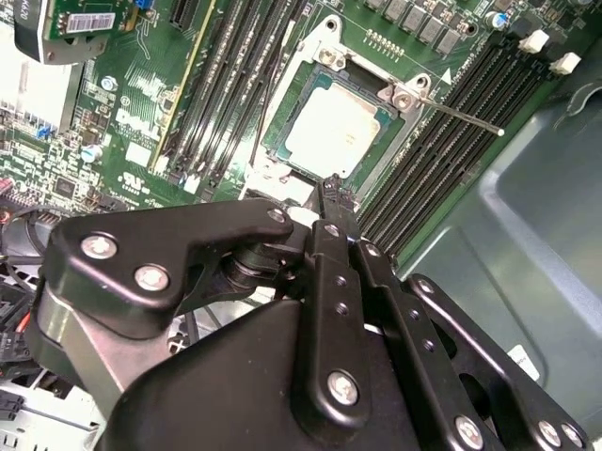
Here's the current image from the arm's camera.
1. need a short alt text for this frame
Black robot gripper over a green computer motherboard
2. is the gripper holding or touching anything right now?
Its fingertips are down by the near edge of the CPU socket, but they hide whatever they may be gripping or touching.
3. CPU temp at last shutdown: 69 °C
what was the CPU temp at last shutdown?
69 °C
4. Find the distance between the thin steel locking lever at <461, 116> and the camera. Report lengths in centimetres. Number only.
15.6
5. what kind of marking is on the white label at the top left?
a barcode
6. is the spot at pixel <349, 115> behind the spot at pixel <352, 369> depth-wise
Yes
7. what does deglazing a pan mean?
Adding liquid to loosen the browned bits
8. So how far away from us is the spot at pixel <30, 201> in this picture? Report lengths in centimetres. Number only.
24.3
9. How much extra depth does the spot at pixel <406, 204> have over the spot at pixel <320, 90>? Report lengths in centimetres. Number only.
3.8
